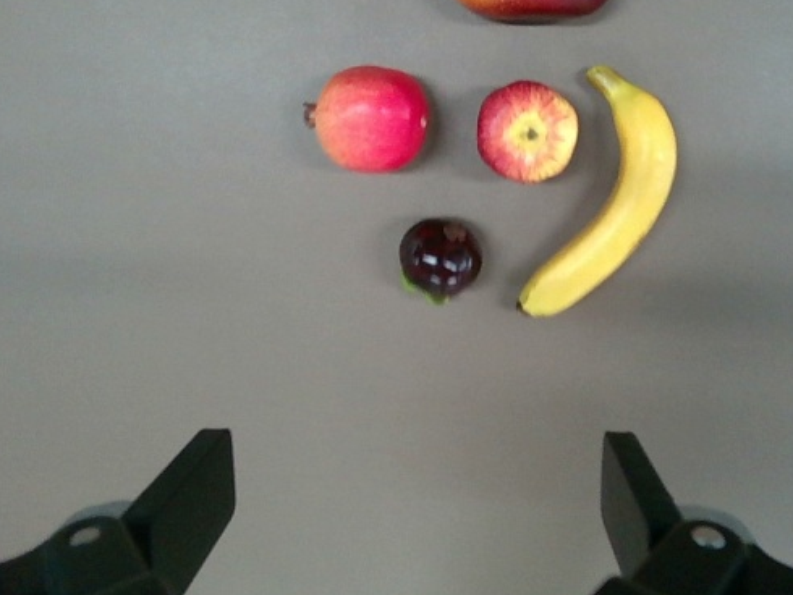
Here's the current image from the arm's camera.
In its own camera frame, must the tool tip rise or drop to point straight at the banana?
Up

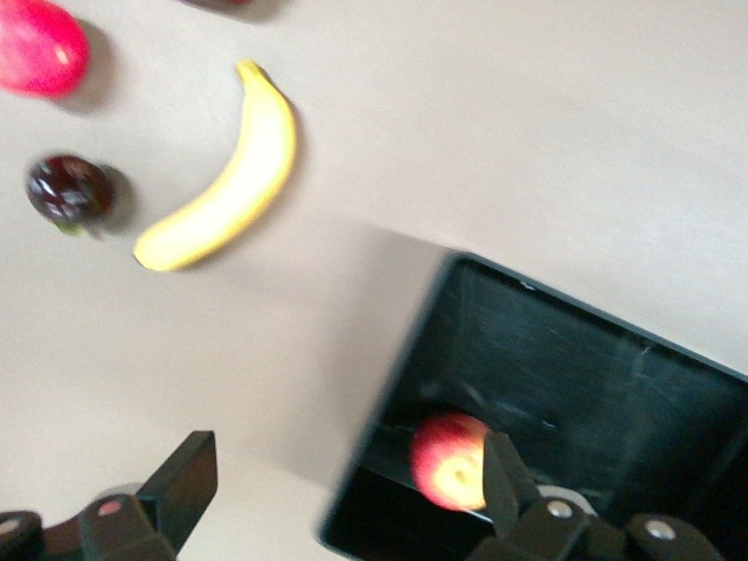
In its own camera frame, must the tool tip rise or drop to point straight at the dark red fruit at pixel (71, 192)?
Up

